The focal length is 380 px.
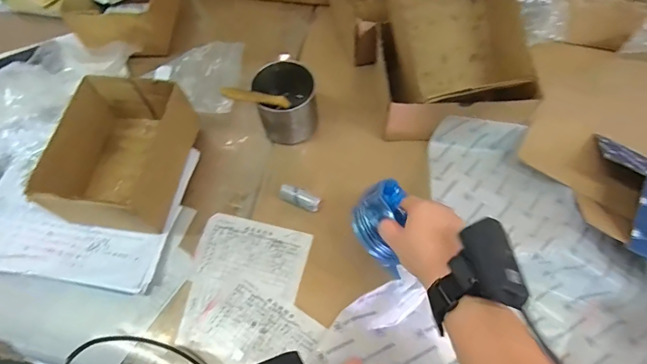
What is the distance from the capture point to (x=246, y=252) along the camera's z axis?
0.510 meters

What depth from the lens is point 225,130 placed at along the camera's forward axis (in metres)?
0.598

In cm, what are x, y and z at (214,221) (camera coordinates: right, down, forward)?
(-15.2, 5.6, 52.8)

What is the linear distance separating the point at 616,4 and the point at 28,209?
0.923 m

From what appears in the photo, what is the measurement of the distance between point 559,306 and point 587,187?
0.172 metres

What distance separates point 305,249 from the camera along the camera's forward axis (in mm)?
508

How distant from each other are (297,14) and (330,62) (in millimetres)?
137

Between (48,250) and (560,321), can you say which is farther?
(48,250)

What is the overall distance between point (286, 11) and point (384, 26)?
24.6cm

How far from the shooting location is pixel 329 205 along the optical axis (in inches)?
21.54

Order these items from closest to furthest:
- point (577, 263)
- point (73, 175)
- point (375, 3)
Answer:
point (577, 263)
point (73, 175)
point (375, 3)

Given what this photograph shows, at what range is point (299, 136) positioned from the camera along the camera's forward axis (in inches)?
22.77

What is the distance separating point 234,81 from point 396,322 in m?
0.444

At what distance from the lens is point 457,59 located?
0.570 metres

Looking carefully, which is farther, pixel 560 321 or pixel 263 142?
pixel 263 142

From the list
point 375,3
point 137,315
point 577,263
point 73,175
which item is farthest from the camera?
point 375,3

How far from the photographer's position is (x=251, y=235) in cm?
52.1

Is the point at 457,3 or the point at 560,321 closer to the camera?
the point at 560,321

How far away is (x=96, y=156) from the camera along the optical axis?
576 millimetres

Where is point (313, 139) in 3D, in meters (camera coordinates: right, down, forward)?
(-0.016, -0.065, 0.587)

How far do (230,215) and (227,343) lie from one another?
0.556 feet

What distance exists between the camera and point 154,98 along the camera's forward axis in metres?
0.560

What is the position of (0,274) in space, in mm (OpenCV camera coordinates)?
(-442, 127, 514)
